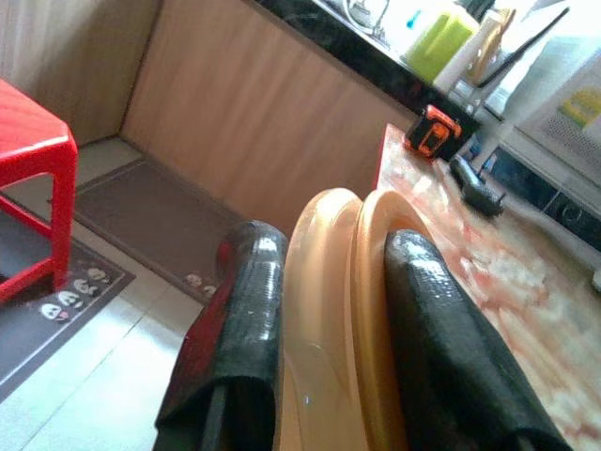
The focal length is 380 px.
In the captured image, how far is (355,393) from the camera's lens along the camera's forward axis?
0.065 m

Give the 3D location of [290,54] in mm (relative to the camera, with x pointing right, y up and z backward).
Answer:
(-43, 497, -1081)

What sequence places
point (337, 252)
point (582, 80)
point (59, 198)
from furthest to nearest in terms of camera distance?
point (582, 80)
point (59, 198)
point (337, 252)

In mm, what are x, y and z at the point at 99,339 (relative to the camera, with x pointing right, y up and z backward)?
(-468, -252, -854)

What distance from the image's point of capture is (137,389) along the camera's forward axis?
83.3 cm

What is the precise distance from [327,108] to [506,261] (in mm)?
736

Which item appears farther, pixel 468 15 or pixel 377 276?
pixel 468 15

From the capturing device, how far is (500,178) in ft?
3.149

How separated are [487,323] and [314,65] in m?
1.124

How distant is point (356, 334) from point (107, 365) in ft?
3.033

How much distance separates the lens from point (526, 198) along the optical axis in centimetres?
96.5

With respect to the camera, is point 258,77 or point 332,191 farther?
point 258,77

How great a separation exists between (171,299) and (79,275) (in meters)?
0.229

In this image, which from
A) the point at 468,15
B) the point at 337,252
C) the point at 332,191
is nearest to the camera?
the point at 337,252

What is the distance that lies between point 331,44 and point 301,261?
1077 millimetres

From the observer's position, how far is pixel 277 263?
8.1 cm

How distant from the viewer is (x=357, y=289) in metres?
0.074

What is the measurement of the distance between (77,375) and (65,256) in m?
0.250

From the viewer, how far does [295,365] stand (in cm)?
7.2

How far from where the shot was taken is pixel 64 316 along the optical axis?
2.772 ft

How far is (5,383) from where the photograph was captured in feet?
2.359

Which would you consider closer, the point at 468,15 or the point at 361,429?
the point at 361,429

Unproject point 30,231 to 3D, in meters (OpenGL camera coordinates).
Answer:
(-0.657, -0.008, -0.898)
